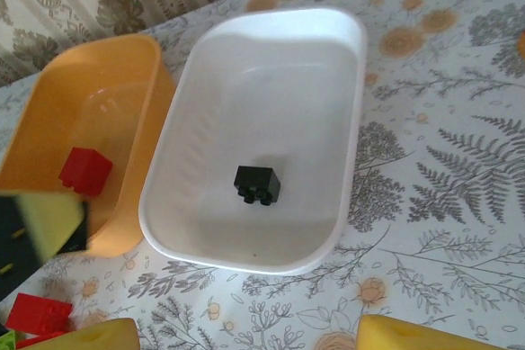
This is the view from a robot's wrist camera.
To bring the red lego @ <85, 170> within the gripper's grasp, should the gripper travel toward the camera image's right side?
no
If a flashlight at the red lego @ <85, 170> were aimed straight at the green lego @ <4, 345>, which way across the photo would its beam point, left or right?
left
